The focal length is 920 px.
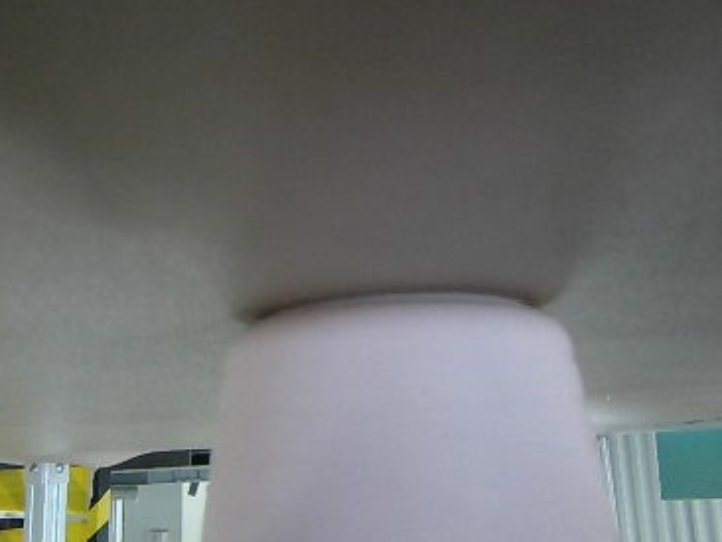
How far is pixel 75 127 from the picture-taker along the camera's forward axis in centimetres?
6.6

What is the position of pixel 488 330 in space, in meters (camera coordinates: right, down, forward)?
(0.018, 0.008, 0.133)

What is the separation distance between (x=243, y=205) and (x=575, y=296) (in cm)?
7.4

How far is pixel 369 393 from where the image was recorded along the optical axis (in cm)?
12.6

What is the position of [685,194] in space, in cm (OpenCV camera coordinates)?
(3.2, -0.8, 9.1)

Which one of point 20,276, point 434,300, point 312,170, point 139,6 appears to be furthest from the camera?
point 434,300

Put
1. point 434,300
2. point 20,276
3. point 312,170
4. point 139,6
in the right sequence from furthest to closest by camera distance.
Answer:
point 434,300 → point 20,276 → point 312,170 → point 139,6

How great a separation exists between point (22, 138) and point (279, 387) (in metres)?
0.070

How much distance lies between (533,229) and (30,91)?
0.060 m

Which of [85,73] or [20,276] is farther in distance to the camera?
[20,276]

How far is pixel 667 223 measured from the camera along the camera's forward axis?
0.102 meters

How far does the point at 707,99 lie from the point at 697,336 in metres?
0.149

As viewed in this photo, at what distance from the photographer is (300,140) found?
2.78 inches

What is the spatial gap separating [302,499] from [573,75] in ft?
0.254

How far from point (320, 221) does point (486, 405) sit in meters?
0.045

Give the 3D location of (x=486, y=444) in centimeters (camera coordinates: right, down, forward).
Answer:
(1.7, 2.3, 12.4)

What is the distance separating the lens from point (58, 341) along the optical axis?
6.68 inches

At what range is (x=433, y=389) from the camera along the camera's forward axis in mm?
127

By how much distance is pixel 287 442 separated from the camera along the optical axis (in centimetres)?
12.7

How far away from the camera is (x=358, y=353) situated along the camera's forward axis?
0.130 metres

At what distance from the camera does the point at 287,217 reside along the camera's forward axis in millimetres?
93

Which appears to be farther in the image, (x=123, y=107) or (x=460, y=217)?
(x=460, y=217)

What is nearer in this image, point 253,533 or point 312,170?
point 312,170
